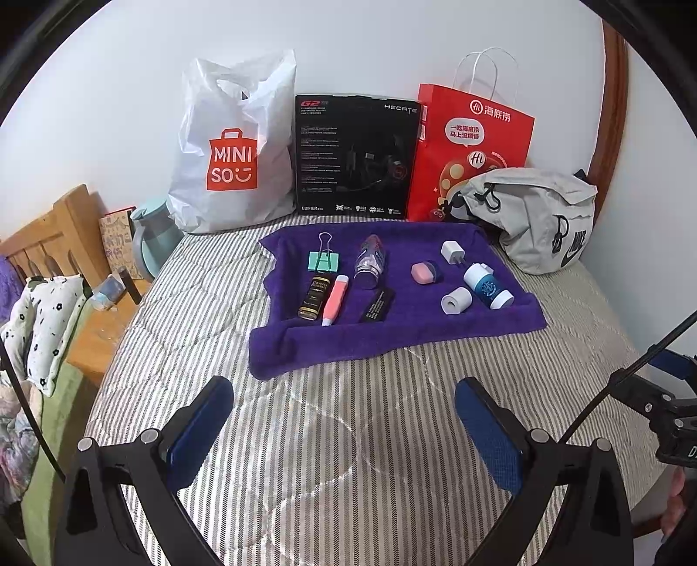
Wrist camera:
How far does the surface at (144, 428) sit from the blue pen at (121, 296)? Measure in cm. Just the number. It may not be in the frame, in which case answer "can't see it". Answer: can't see it
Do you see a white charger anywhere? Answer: Yes
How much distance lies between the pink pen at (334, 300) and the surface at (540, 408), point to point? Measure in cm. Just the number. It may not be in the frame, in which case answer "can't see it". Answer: 28.6
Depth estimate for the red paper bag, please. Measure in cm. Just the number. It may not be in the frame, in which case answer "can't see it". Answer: 36.6
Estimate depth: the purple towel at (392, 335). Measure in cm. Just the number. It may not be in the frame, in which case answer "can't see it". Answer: 27.5
